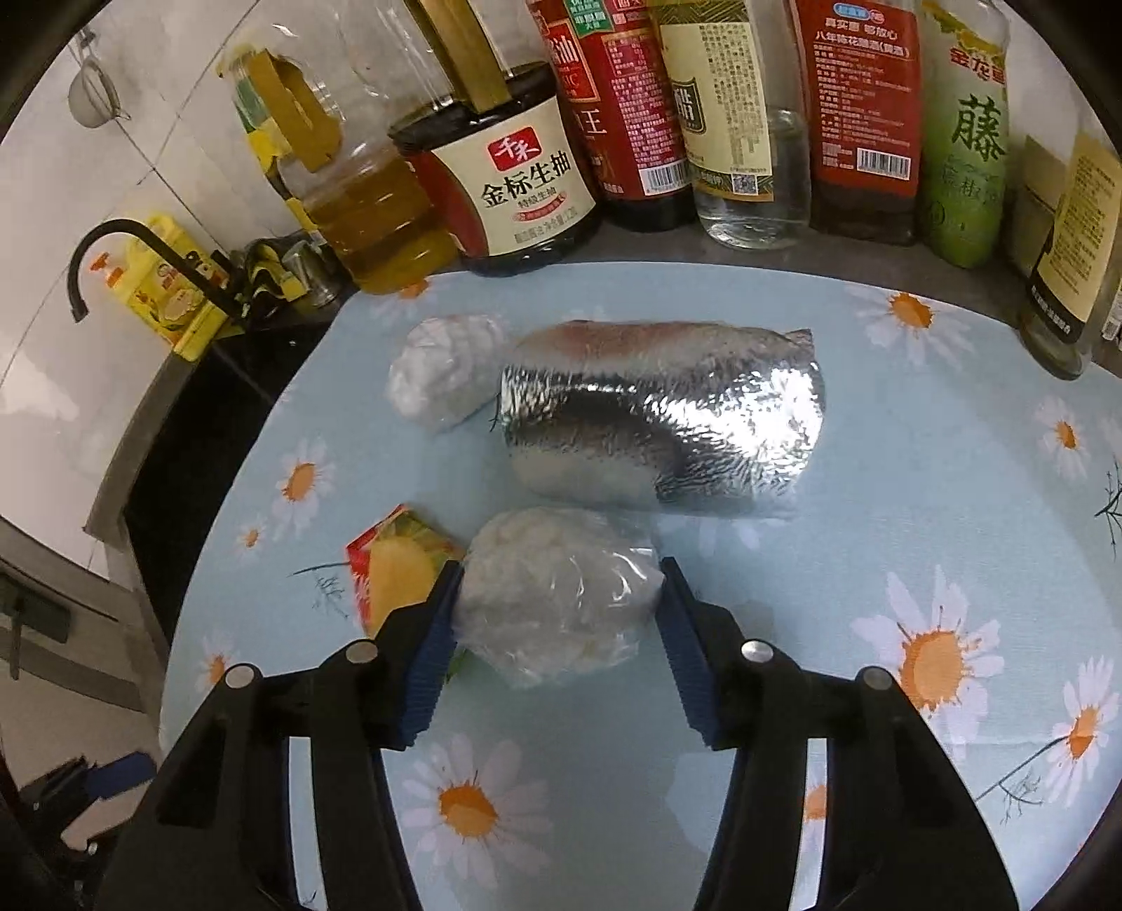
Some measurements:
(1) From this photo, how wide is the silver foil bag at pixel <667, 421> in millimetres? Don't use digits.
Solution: forty-nine millimetres
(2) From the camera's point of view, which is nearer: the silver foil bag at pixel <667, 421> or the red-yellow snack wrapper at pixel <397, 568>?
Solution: the silver foil bag
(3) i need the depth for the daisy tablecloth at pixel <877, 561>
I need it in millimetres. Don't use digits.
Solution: one hundred seven millimetres
